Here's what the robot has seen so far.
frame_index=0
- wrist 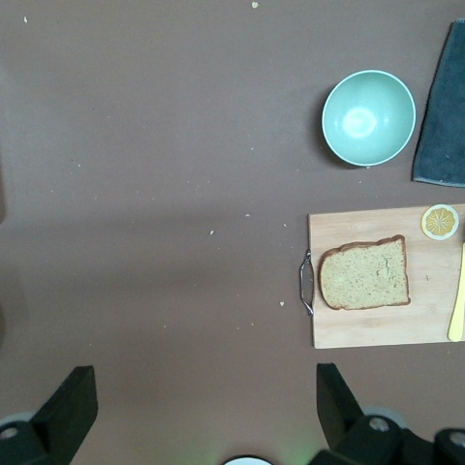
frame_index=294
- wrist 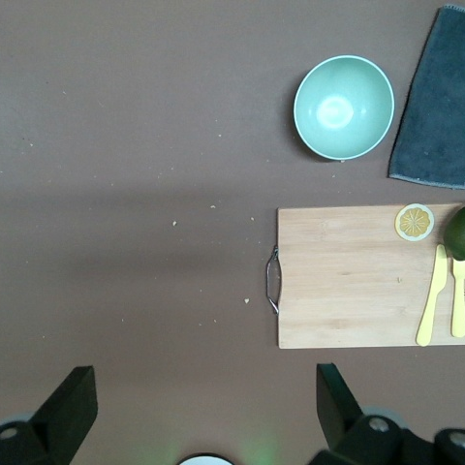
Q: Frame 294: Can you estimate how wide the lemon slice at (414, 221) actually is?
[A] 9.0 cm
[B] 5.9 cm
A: B
